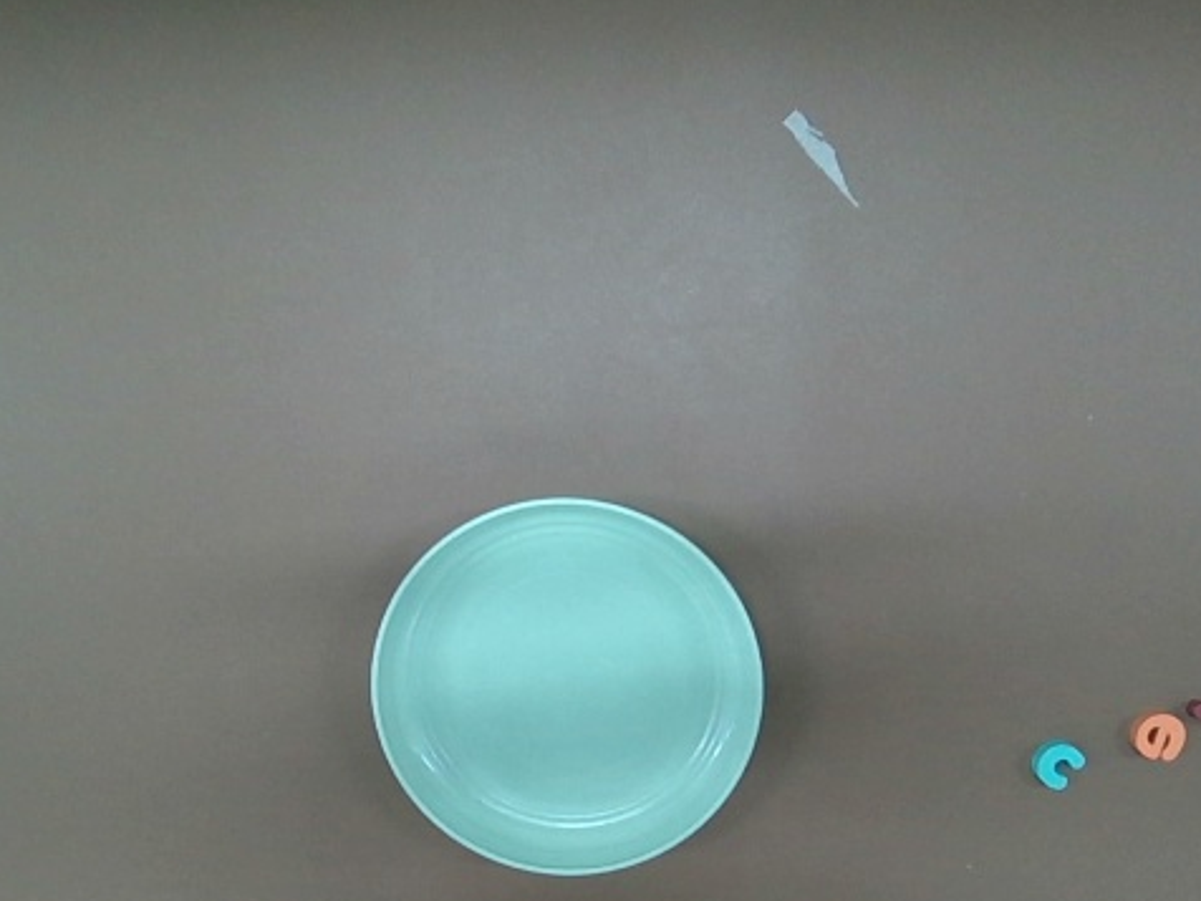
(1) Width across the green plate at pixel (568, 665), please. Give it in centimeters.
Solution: Somewhere near 19.7 centimeters.
